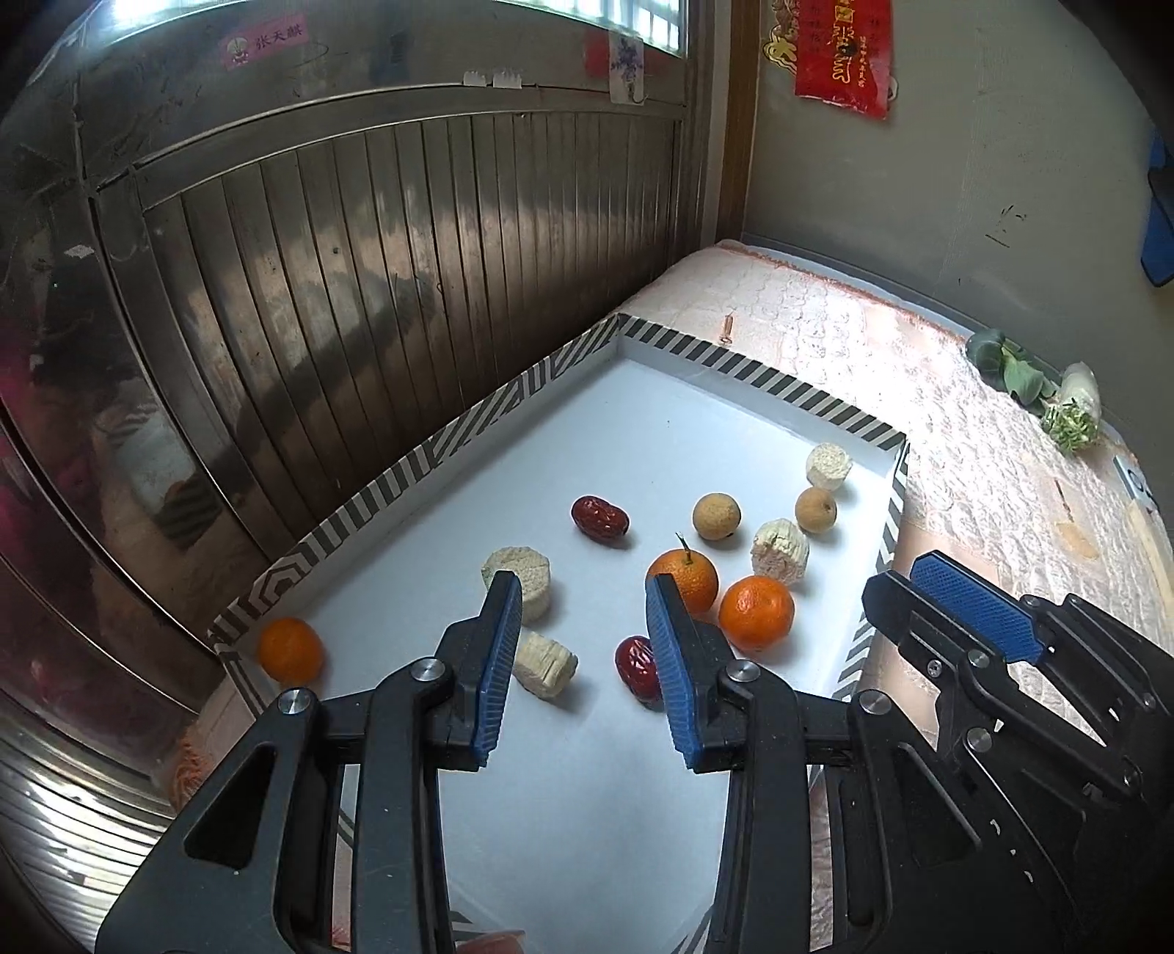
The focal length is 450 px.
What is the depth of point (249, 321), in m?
0.173
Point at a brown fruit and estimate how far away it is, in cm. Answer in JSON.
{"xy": [817, 511], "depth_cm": 21.1}
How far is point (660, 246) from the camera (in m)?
0.565
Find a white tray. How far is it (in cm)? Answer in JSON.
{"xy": [585, 839], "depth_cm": 12.8}
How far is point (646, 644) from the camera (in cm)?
17.0
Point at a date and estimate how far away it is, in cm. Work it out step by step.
Location: (593, 514)
Endpoints: (572, 505), (624, 533)
Apparent span = √((624 − 572)² + (533 − 505)²) = 59 px
Actual span ≈ 2.9 cm
Distance = focal length × actual span / apparent span = 450 × 2.9 / 59 = 22.1 cm
